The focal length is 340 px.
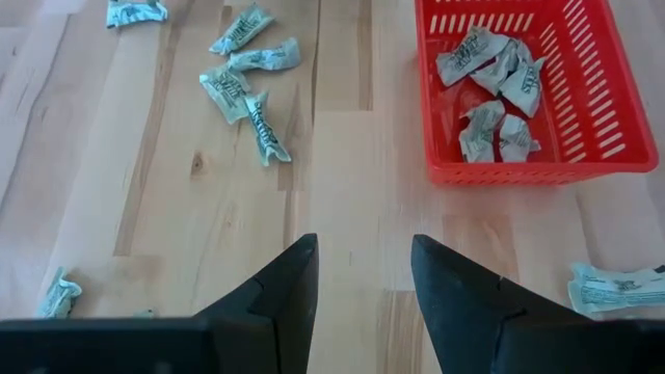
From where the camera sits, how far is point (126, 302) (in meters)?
0.211

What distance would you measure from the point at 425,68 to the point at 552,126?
11.0 centimetres

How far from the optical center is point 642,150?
0.169 meters

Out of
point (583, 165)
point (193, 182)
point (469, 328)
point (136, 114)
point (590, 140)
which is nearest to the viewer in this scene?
point (469, 328)

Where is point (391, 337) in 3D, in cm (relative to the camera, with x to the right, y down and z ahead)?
(3.2, 8.5, 19.5)

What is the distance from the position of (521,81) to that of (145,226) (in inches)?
10.94

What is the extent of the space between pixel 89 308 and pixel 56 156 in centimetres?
12.3

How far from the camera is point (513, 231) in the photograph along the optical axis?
0.213 m

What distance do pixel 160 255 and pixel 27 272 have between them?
8.9cm

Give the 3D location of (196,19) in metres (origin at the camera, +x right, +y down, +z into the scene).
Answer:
(-0.123, -0.152, 0.296)

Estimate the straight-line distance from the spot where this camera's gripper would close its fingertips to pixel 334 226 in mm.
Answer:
112

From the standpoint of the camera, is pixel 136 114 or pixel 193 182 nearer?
pixel 193 182

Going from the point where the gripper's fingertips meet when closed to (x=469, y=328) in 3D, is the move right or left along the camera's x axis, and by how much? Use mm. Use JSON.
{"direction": "right", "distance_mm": 18}

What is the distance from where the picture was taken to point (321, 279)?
8.24 inches

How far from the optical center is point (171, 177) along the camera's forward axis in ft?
0.792

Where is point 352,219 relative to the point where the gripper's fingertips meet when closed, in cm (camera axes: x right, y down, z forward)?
(0.1, 0.0, 11.3)

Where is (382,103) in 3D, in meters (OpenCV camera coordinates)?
(0.036, -0.066, 0.253)

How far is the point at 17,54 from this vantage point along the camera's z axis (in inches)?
11.54

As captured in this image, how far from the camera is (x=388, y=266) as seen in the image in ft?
0.689

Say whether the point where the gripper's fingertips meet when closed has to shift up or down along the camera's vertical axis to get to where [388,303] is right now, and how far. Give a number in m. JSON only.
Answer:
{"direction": "down", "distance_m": 0.049}

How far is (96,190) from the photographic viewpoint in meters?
0.241

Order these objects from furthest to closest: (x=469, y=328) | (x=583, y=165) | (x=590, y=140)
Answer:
(x=590, y=140)
(x=583, y=165)
(x=469, y=328)

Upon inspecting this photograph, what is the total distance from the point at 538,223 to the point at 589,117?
7.1cm

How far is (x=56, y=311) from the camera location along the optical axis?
0.207m

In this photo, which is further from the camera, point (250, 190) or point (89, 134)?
point (89, 134)

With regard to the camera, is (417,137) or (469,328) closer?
(469,328)

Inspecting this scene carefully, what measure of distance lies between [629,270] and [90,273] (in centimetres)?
33.8
